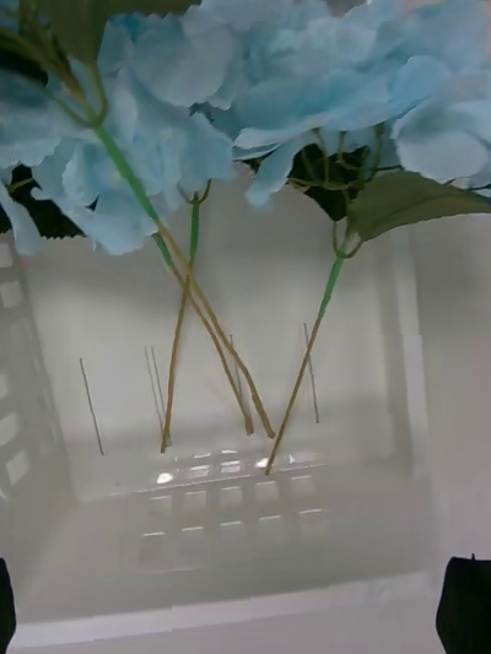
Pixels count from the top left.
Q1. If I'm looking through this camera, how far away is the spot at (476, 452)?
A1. About 36.4 centimeters.

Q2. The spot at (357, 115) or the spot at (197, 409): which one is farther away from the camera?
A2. The spot at (197, 409).

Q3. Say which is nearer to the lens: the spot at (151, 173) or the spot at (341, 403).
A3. The spot at (151, 173).

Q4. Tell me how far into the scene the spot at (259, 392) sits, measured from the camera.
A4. About 33.9 centimeters.

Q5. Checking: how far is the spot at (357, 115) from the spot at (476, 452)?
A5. About 27.9 centimeters.

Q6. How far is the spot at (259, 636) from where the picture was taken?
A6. About 38.7 centimeters.

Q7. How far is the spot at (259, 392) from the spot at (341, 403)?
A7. About 5.9 centimeters.

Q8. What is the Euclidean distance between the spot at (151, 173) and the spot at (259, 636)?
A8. About 37.7 centimeters.

